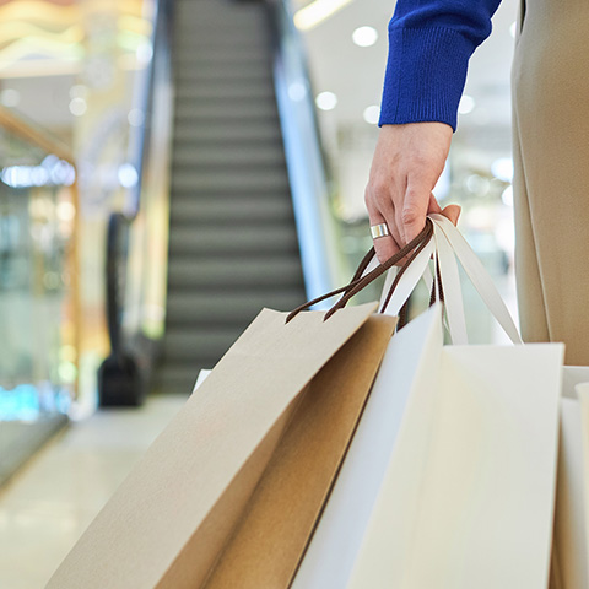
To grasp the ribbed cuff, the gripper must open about 8.1 centimetres.
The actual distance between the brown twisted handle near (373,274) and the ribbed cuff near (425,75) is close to 23.8 centimetres.
